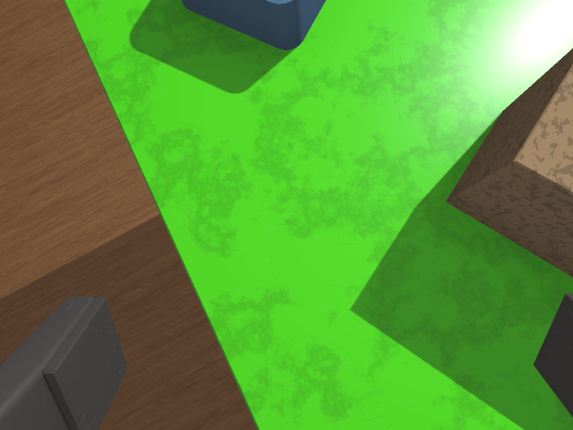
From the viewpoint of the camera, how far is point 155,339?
0.93m

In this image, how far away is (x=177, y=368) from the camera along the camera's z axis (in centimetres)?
91.1

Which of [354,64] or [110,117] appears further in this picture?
[110,117]

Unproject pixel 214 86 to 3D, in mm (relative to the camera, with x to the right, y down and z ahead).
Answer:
(-58, -104, 284)

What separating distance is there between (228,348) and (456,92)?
25.3 centimetres

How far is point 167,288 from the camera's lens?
0.95 metres

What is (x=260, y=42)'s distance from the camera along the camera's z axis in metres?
0.29

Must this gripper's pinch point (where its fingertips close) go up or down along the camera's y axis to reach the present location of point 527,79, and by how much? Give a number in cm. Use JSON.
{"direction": "up", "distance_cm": 12.8}

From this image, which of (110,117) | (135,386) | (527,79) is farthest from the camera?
(110,117)

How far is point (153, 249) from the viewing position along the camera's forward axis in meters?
0.97

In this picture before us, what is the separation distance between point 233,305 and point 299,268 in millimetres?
54

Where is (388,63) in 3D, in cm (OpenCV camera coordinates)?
(8.0, -11.9, 27.5)

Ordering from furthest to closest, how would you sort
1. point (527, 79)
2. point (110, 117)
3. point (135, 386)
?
point (110, 117), point (135, 386), point (527, 79)

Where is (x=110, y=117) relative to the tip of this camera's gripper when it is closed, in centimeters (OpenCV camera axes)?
(-54.0, -31.9, 97.7)

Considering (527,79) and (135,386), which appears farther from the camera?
(135,386)

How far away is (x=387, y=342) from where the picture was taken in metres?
0.24

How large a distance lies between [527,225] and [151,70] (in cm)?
29.7

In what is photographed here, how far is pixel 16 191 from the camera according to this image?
40.92 inches

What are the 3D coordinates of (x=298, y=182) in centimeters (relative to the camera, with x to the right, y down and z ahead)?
(0.9, -2.5, 26.4)

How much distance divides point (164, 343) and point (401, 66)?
2.935 feet

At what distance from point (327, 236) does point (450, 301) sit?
95 mm

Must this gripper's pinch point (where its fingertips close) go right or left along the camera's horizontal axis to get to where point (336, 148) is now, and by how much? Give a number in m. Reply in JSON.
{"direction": "right", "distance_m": 0.027}

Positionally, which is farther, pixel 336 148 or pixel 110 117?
pixel 110 117

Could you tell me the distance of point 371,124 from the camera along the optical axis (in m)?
0.27

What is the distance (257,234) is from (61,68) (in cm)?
118.4

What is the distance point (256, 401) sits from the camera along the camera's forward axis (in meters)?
0.24

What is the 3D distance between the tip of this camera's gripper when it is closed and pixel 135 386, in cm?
101.5
